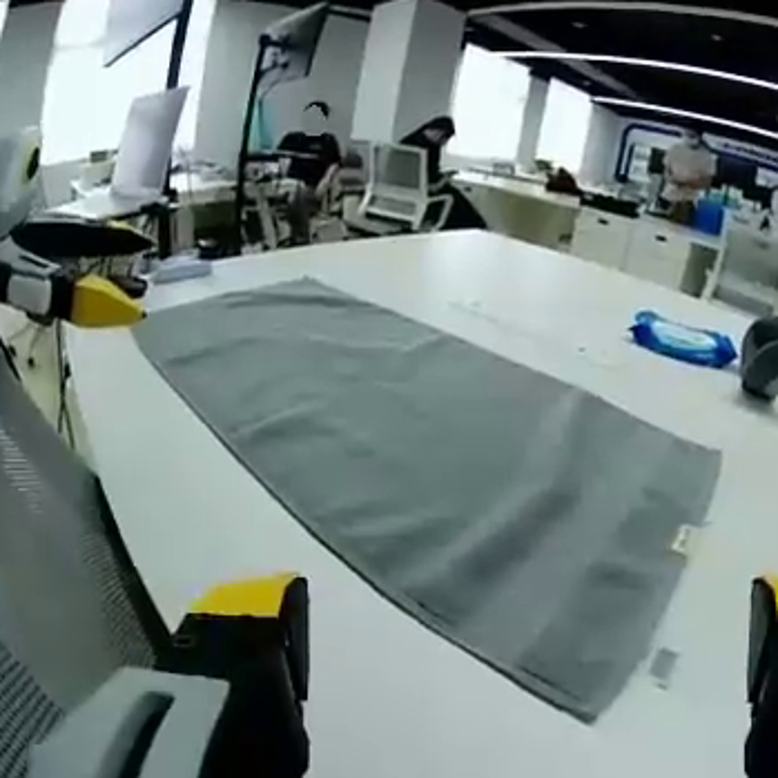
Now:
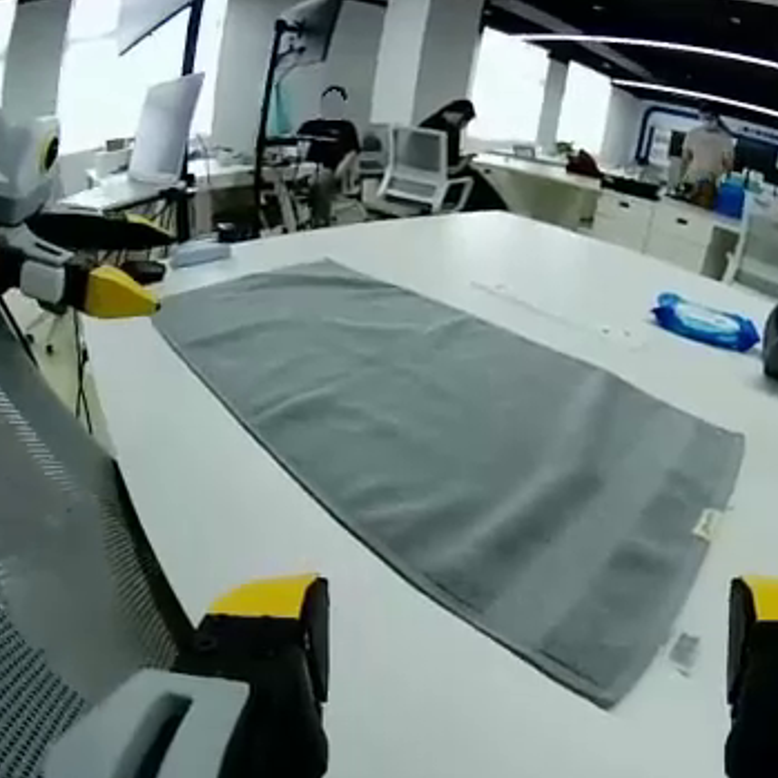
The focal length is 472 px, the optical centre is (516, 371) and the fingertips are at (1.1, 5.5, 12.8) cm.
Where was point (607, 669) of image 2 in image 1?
[586, 684]
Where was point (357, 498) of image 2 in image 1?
[335, 515]
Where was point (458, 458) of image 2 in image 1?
[435, 476]
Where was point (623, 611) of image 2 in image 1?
[600, 627]
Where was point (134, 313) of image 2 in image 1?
[120, 322]
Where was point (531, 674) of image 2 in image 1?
[510, 689]
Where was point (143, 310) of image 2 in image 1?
[129, 320]
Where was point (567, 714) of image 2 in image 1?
[546, 728]
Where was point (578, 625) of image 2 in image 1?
[556, 641]
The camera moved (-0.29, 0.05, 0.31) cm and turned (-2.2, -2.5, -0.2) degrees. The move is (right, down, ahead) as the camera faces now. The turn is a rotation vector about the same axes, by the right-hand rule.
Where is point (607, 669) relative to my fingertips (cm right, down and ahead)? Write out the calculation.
Same point in image 1: (586, 684)
Lens distortion: too large to triangulate
Depth ~ 22.1 cm
Right of the camera ~ 5.1 cm
Down from the camera ~ 16.6 cm
From the fingertips = (right, down, depth) - fingertips = (5.1, 16.6, 22.1) - (1.1, 5.5, 12.8) = (4.0, 11.1, 9.3) cm
Between the fingers? no
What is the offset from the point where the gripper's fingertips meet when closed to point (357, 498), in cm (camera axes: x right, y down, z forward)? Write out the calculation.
Same point in image 1: (335, 515)
Lens distortion: too large to triangulate
Depth ~ 30.9 cm
Right of the camera ~ -11.1 cm
Down from the camera ~ 8.9 cm
From the fingertips = (right, down, depth) - fingertips = (-11.1, 8.9, 30.9) - (1.1, 5.5, 12.8) = (-12.2, 3.4, 18.1) cm
Between the fingers? no
